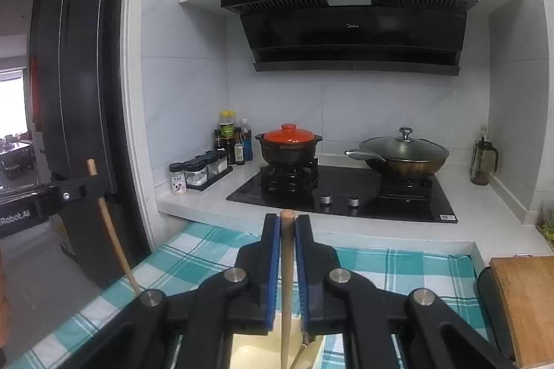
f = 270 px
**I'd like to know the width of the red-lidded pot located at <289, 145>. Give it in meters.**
0.200 m.

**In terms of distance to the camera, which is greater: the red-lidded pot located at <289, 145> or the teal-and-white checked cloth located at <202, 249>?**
The red-lidded pot.

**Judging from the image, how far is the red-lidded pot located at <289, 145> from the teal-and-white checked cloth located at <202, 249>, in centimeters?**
43.8 cm.

